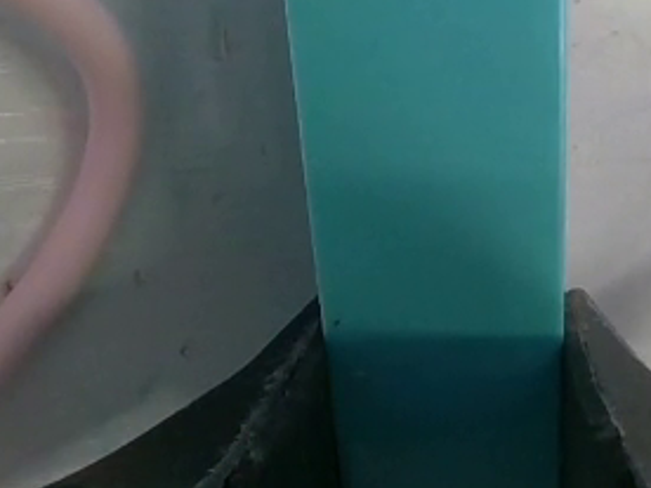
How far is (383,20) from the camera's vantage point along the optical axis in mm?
98

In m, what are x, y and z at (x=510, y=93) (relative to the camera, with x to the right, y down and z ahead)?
(0.020, -0.017, 0.100)

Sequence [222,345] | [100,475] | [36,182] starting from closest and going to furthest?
[100,475], [36,182], [222,345]

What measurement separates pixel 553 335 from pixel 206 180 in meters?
0.059

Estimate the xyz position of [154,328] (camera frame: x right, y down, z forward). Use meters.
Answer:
(-0.025, 0.013, 0.151)

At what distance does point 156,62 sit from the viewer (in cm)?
13.5

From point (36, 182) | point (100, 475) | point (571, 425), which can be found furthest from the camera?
point (36, 182)

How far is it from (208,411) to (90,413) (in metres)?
0.054

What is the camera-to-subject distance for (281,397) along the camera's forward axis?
4.06 inches

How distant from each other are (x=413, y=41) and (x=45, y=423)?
0.273 ft

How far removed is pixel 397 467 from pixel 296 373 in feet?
0.090

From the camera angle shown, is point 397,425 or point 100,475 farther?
point 397,425

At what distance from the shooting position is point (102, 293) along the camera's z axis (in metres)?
0.144

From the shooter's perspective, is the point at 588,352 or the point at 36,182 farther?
the point at 36,182

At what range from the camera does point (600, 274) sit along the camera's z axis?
0.692ft

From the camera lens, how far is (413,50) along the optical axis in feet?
0.325

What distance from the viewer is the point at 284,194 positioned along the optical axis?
0.154m

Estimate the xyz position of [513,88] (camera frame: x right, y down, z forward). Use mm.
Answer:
(21, -17, 100)

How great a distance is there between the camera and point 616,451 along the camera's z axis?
81 mm

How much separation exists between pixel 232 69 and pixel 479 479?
0.228 ft

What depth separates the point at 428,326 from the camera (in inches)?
4.59

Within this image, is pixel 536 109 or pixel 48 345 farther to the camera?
pixel 48 345
